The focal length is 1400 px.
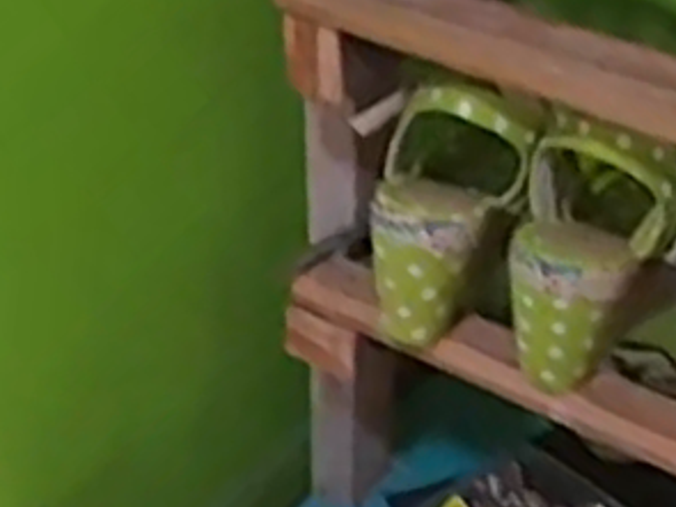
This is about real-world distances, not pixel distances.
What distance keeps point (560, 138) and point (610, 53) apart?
7.9 centimetres

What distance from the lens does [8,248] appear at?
31.01 inches

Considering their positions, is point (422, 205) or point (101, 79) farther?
point (101, 79)

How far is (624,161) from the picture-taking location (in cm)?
69.5

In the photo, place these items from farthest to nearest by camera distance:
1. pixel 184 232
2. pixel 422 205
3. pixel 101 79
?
pixel 184 232
pixel 101 79
pixel 422 205

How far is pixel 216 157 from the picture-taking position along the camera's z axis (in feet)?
2.844

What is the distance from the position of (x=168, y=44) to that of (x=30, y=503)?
0.279 meters

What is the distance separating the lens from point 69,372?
0.848 metres

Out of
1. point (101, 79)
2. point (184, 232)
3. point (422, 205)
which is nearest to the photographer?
point (422, 205)

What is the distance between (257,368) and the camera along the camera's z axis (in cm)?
96.2

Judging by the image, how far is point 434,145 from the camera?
0.881m

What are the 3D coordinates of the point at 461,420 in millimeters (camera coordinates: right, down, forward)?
(91, 123, 1031)

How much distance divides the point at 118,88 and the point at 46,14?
71mm

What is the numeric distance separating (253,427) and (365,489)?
11.8 cm

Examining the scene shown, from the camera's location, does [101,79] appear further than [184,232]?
No

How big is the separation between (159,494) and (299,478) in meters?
0.136

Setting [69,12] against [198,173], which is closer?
[69,12]

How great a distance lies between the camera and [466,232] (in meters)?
0.718

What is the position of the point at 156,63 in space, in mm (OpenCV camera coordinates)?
(-104, -109, 812)

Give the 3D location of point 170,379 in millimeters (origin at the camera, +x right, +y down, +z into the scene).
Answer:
(-106, 80, 906)

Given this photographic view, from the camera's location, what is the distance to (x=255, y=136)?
2.862 feet

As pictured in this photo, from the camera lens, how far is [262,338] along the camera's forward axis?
953 millimetres

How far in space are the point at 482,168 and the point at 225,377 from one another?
22.4cm
